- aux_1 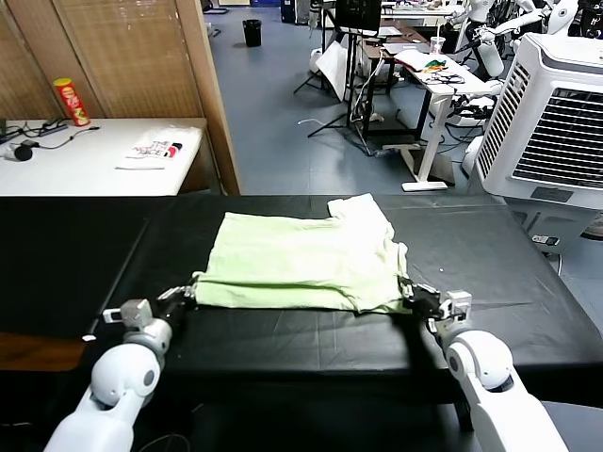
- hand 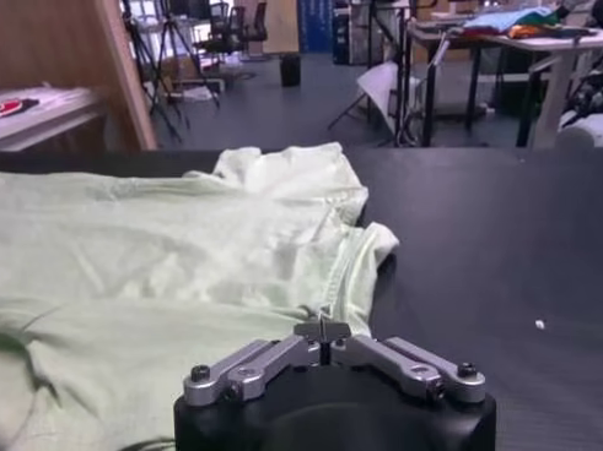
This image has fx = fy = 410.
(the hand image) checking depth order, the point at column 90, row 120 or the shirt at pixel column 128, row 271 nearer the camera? the shirt at pixel column 128, row 271
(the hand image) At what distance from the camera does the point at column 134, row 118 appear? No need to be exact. ~108 centimetres
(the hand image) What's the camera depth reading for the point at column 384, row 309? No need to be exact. ~27 centimetres
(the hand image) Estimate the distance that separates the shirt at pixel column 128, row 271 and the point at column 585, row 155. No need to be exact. ~50 centimetres
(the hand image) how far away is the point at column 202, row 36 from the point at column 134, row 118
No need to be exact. ~560 centimetres
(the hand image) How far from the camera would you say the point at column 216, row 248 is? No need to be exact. ~34 centimetres
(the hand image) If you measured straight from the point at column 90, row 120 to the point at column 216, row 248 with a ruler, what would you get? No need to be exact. ~101 centimetres
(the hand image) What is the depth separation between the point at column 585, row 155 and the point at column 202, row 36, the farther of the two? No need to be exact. ~552 centimetres
